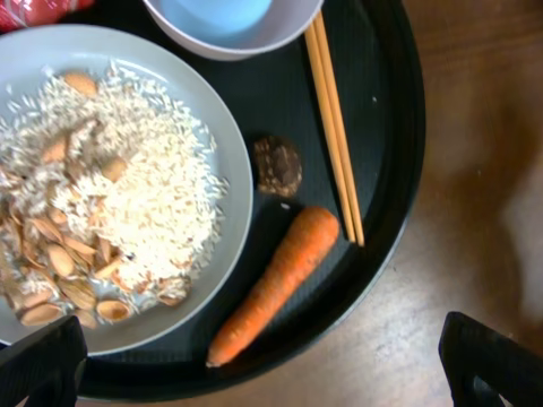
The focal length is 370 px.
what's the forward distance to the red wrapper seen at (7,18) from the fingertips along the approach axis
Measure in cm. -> 15.2
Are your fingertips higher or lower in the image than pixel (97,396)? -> higher
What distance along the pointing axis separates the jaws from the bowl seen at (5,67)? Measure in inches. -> 5.7
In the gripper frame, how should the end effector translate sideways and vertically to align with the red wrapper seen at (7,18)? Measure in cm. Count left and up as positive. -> [14.1, 7.6]
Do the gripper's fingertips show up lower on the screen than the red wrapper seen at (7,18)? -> yes
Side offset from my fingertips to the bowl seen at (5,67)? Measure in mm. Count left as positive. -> 145
